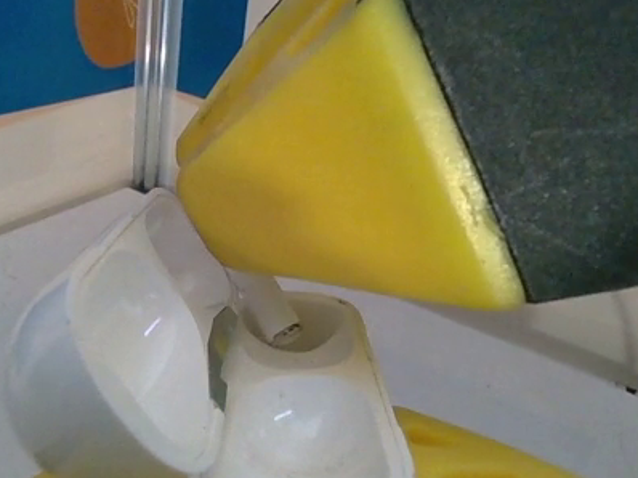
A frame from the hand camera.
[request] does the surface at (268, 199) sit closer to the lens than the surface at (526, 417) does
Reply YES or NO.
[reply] YES.
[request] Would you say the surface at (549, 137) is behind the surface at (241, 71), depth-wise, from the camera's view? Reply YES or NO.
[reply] NO.
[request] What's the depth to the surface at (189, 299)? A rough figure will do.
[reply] 74 millimetres, roughly.
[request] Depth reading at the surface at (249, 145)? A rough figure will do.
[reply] Maybe 63 millimetres.
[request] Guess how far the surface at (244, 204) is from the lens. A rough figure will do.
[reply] Approximately 68 millimetres.
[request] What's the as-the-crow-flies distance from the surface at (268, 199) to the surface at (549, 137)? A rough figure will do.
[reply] Somewhere around 28 millimetres.
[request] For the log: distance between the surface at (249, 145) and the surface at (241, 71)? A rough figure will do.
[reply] I'd say 46 millimetres.
